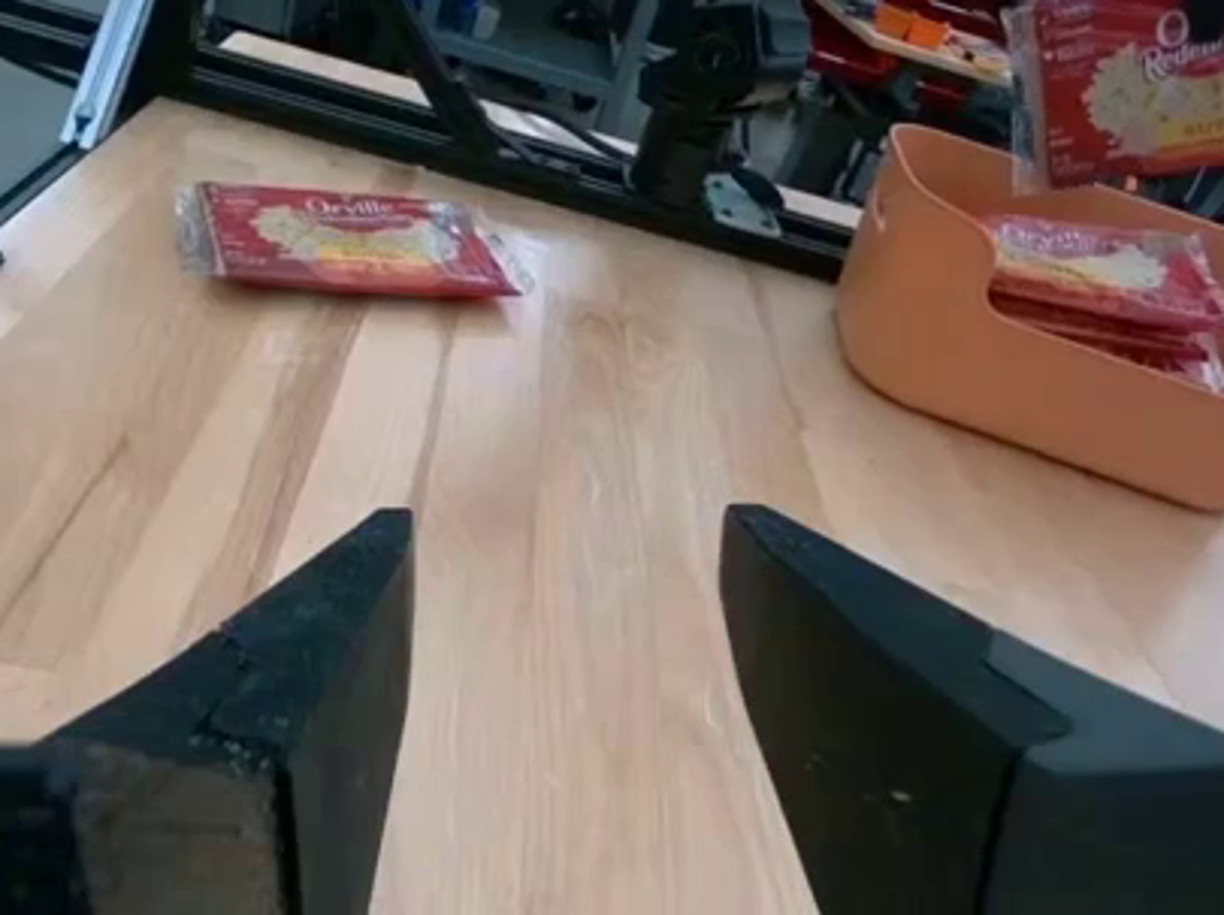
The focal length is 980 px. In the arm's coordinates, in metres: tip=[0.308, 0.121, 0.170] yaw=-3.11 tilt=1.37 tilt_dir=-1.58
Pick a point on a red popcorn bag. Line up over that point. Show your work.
Red popcorn bag: at (288, 237)
Where the gripper would land: below the picture
Error right in the picture: about -0.075 m
Error up in the picture: about 0.380 m
Picture right, in the arm's axes = (cos(yaw), sin(yaw)) = (cos(-3.11), sin(-3.11)) = (-1.000, -0.032)
Picture up, in the arm's axes = (-sin(yaw), cos(yaw)) = (0.032, -1.000)
Move = error right * picture right + error up * picture up = -0.075 * (-1.000, -0.032) + 0.380 * (0.032, -1.000) = (0.087, -0.378) m
New position = tip + move = (0.308, 0.121) + (0.087, -0.378) = (0.395, -0.257) m
Length of the move = sqrt(0.087^2 + (-0.378)^2) = 0.388 m
Lined up to begin with (within 0.02 m)? 0.388 >= 0.02, so no
